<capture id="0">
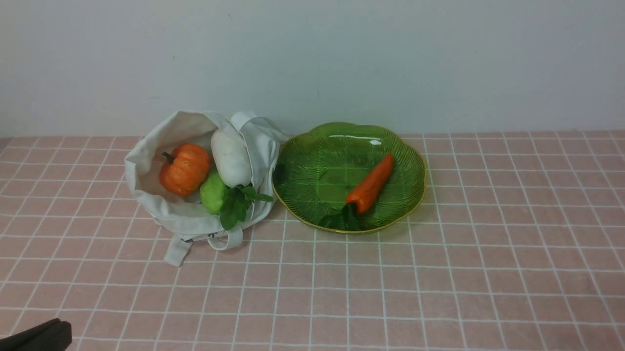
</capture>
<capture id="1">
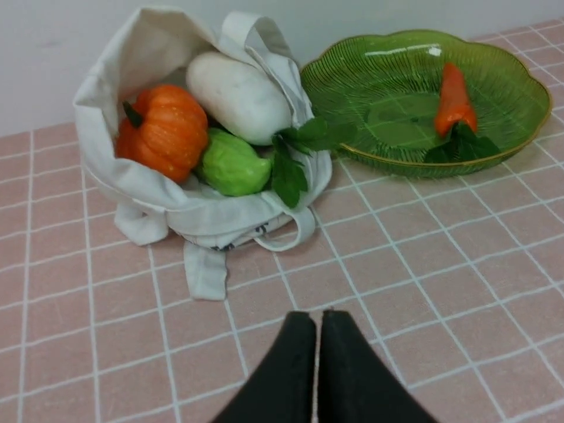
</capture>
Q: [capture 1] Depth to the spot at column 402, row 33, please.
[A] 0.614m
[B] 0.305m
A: A
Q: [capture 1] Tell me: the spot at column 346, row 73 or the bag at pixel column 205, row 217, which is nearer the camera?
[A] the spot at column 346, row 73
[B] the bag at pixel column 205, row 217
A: B
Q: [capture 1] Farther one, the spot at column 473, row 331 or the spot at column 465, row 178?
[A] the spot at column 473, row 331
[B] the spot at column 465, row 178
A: B
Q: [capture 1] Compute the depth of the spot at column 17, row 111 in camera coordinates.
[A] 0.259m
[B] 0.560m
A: B
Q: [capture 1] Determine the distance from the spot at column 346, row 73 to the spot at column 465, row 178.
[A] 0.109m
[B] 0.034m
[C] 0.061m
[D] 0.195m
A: D
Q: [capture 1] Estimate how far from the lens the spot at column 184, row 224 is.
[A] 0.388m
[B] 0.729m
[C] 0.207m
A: A
